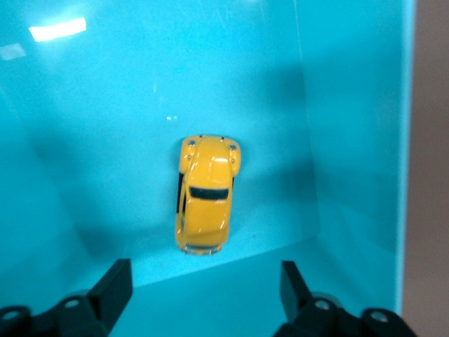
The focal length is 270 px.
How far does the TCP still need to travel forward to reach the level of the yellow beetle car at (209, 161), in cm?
4.8

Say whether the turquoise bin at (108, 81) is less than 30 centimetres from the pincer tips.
Yes

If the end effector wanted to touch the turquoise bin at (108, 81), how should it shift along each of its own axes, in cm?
left 7.8; up 12.1; forward 5.5

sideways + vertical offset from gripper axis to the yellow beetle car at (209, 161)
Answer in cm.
left 0.1; up 6.1

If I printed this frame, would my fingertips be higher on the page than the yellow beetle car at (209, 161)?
No

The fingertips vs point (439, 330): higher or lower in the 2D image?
Higher

